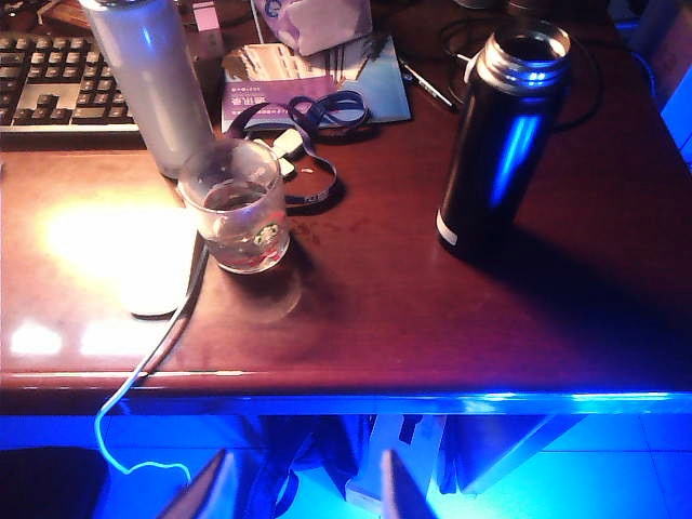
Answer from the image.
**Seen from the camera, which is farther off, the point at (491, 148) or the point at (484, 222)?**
The point at (484, 222)

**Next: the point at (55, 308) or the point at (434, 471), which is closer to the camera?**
The point at (55, 308)

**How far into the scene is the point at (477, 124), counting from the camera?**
33.2cm

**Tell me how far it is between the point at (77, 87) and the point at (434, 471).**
108.3cm

